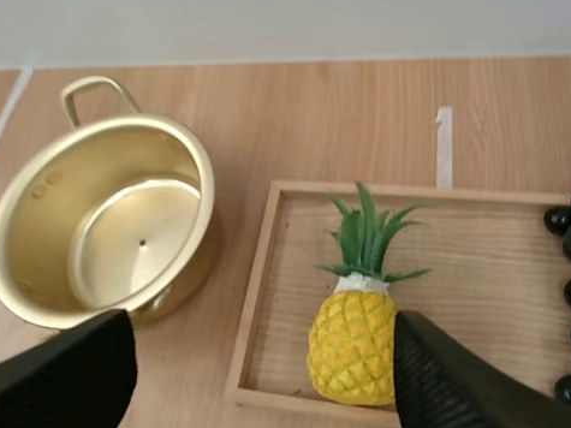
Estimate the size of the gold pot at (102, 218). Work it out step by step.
Physical size ≈ 15.8 cm
Opposite edges: (52, 327), (170, 120)
Apparent size = √((170 - 52)² + (327 - 120)²) = 238 px
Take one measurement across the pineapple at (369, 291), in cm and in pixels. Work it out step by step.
Physical size ≈ 12.3 cm
Opposite edges: (350, 403), (384, 210)
Apparent size = √((384 - 350)² + (403 - 210)²) = 196 px
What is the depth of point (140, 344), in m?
0.343
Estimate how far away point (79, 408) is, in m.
0.090
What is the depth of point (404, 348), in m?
0.107
